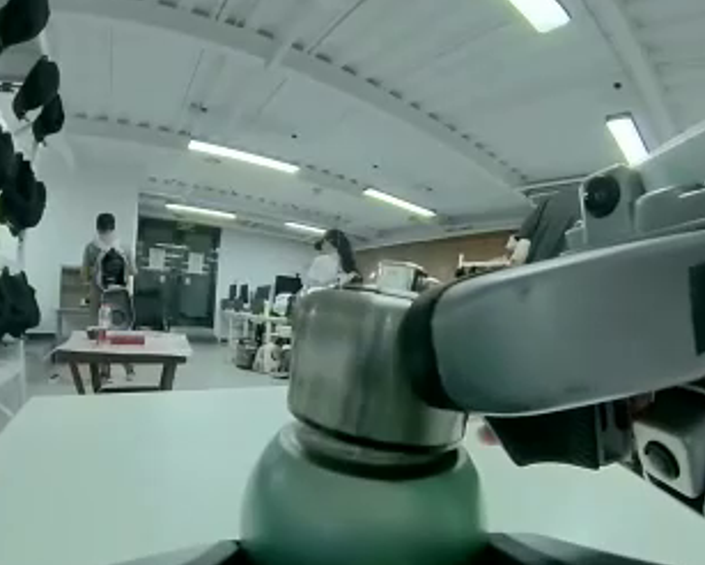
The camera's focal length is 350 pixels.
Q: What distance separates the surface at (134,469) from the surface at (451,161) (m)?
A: 4.40 meters
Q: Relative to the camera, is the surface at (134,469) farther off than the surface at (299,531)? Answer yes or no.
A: yes
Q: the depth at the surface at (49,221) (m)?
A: 3.74 meters
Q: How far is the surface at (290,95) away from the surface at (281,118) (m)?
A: 0.43 meters
